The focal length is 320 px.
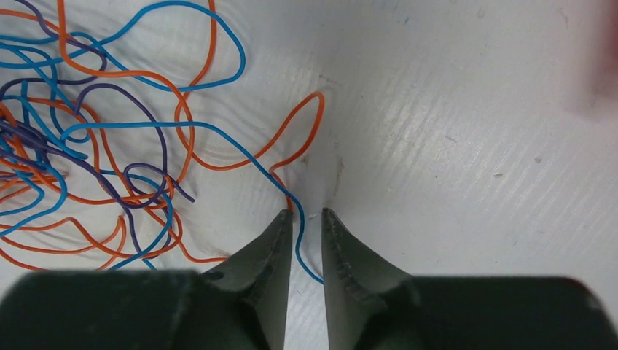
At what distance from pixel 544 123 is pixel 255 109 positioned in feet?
0.405

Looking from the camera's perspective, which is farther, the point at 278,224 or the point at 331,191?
the point at 331,191

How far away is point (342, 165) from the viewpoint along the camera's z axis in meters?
0.144

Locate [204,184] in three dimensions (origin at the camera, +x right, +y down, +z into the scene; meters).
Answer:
(-0.049, 0.005, 0.154)

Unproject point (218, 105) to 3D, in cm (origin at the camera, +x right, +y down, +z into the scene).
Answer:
(-3.9, -3.1, 14.1)

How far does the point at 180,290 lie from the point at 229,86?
0.390ft

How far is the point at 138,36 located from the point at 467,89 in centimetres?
14.2

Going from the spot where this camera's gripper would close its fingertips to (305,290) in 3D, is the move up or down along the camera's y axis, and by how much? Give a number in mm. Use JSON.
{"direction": "down", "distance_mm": 44}

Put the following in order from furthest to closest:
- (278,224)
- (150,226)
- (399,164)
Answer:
(150,226), (399,164), (278,224)

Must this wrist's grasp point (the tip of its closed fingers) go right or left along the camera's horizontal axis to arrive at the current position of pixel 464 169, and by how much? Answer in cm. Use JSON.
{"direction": "right", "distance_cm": 7.2}

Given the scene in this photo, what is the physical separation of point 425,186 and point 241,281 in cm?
10.4

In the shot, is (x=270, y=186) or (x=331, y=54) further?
(x=270, y=186)

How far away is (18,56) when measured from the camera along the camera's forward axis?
140 mm

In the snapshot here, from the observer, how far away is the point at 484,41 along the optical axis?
4.84 inches

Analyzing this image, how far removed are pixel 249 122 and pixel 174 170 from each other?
0.149 ft

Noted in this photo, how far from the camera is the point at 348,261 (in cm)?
8.4

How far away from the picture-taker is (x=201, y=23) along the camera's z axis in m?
0.131

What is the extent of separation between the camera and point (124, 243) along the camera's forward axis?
16.9 cm

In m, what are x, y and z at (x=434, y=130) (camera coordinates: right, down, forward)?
(0.056, -0.019, 0.135)

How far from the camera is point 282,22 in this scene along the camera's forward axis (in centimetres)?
12.9

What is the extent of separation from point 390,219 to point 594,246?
0.096 meters

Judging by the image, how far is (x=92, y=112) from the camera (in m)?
0.147

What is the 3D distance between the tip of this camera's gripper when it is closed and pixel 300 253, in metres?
0.025

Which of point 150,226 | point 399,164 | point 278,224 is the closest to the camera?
point 278,224

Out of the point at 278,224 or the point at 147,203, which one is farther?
the point at 147,203

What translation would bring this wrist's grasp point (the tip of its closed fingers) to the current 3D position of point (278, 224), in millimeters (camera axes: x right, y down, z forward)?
(-9, 1, -30)

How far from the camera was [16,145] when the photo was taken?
0.466 feet
